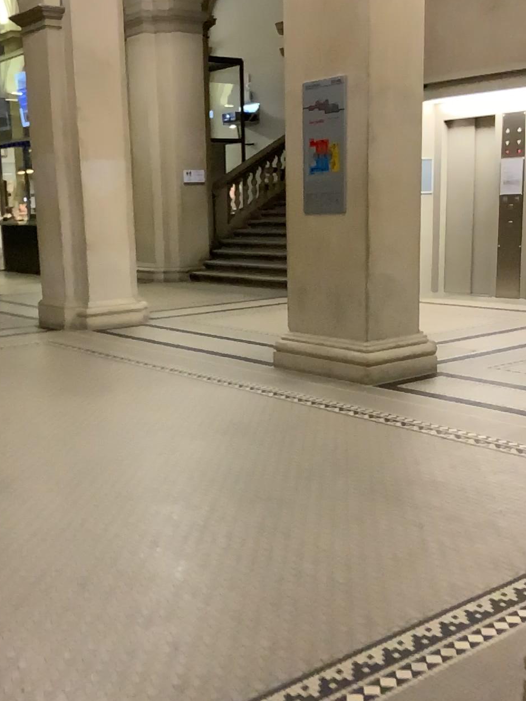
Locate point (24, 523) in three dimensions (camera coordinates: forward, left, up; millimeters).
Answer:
(3544, 961, -700)

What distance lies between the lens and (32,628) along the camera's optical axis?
2656 millimetres

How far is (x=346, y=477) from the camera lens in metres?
4.07

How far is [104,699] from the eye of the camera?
89.5 inches

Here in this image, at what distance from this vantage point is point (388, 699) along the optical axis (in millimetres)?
2274

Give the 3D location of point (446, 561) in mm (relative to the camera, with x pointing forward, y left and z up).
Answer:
(3123, -641, -739)

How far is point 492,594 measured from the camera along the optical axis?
9.36 feet

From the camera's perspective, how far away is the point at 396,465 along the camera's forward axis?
4.24 m

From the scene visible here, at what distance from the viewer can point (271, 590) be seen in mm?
2915

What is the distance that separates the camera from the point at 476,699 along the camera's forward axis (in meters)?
2.26

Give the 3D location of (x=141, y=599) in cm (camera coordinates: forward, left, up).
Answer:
(286, 39, -81)

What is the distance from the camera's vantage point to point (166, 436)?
482 centimetres
